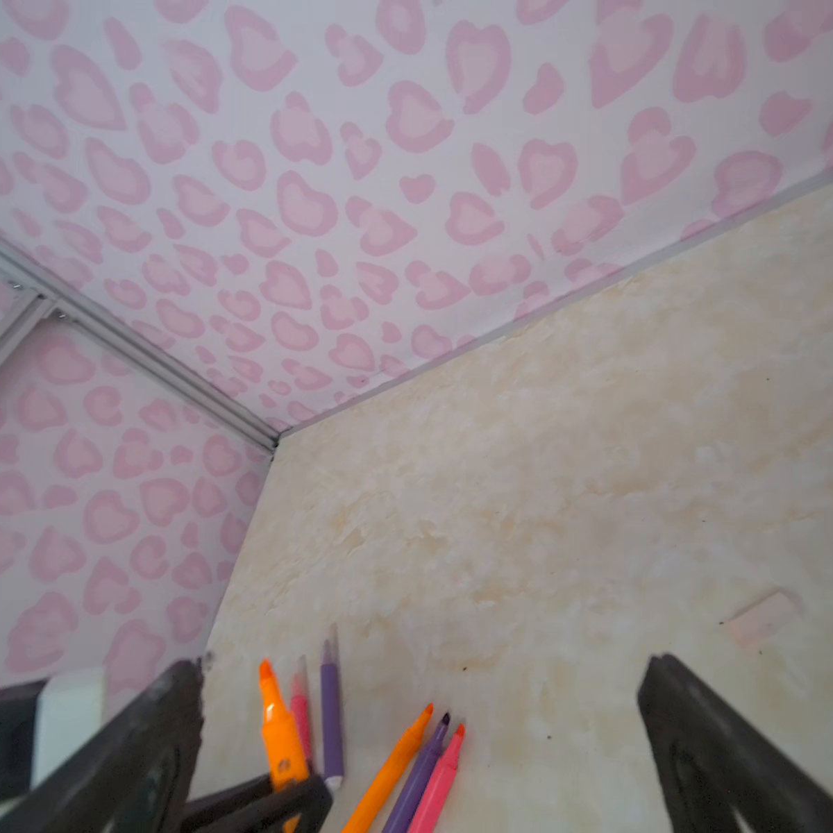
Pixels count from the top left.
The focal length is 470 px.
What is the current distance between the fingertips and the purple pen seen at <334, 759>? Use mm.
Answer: 390
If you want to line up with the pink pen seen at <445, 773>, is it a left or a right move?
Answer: right
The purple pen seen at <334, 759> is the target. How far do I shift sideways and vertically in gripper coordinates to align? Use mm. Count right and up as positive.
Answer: (-72, -340)
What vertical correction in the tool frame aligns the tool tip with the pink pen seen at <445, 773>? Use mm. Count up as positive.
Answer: -277
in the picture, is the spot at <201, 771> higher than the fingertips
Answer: no
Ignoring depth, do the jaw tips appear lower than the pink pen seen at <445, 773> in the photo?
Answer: no
